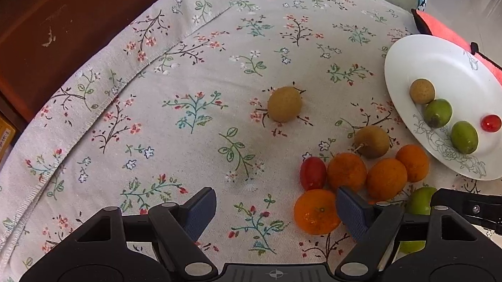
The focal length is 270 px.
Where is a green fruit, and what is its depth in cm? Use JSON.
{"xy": [464, 134], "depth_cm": 20.8}
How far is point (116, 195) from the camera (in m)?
0.17
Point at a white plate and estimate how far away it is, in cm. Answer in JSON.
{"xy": [460, 78], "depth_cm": 28.3}
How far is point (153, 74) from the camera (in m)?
0.24
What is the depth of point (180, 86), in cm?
23.6
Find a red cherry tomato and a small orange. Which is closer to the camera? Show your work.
Red cherry tomato: at (313, 168), depth ≈ 18.9 cm
Small orange: at (315, 215), depth ≈ 16.4 cm
Depths: 16.4 < 18.9
Closer to the camera: small orange
